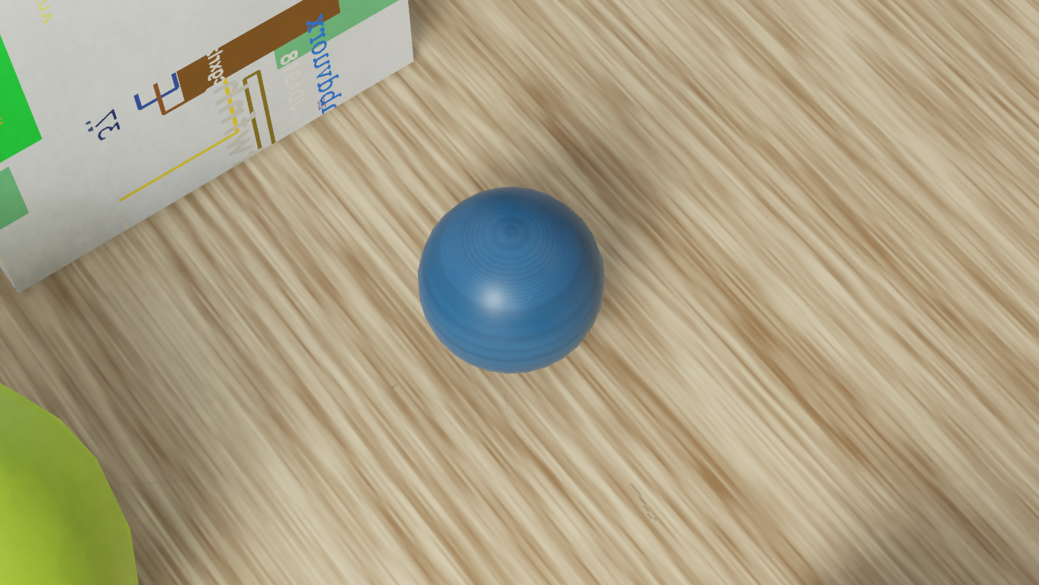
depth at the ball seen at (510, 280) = 33.0 cm.
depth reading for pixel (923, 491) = 34.5 cm.
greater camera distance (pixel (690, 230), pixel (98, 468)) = Pixel (690, 230).
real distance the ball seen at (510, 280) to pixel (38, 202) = 8.8 cm.
